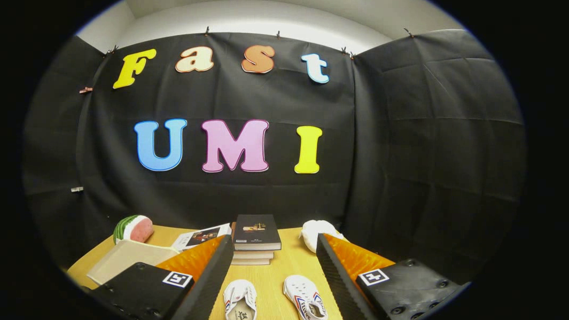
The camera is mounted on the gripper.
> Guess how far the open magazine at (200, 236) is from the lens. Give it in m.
0.554 m
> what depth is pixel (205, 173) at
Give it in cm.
85.0 cm
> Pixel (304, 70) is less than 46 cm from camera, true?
no
